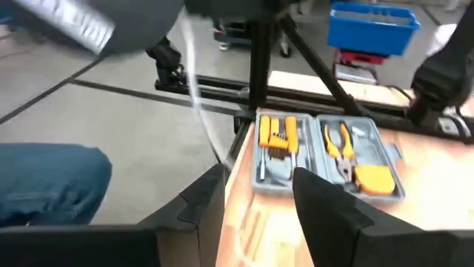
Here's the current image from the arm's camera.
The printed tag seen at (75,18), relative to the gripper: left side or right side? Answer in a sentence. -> Horizontally, the printed tag seen at (75,18) is offset from the gripper to the left.
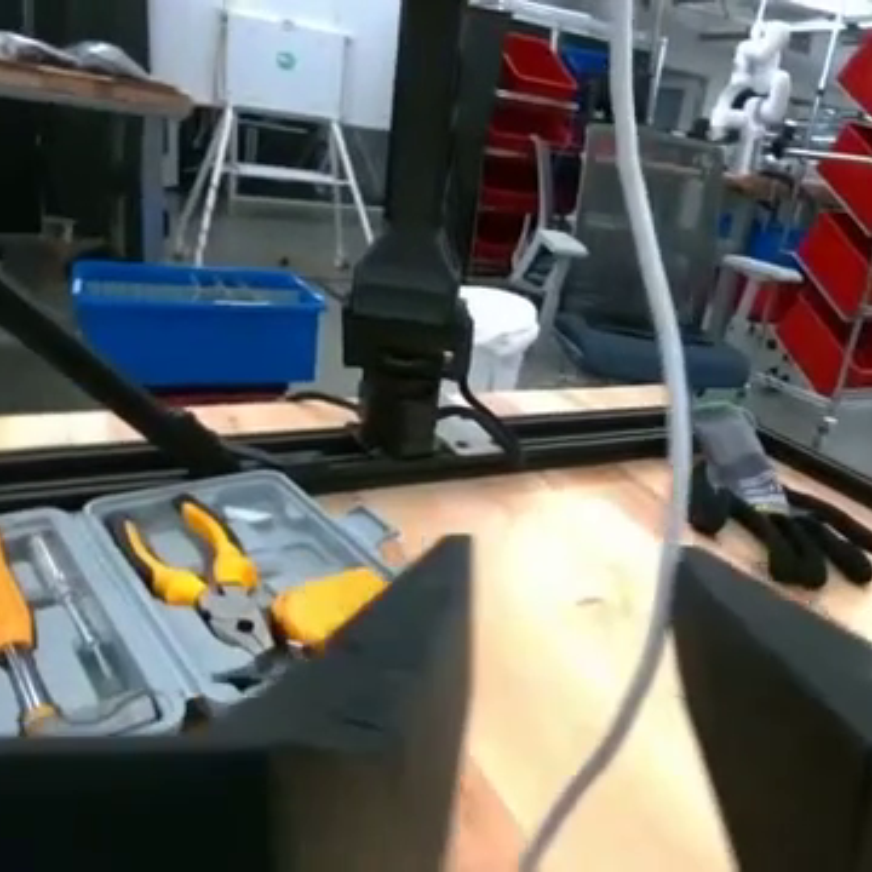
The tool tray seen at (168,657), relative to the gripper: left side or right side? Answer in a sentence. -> Horizontally, the tool tray seen at (168,657) is offset from the gripper to the left.
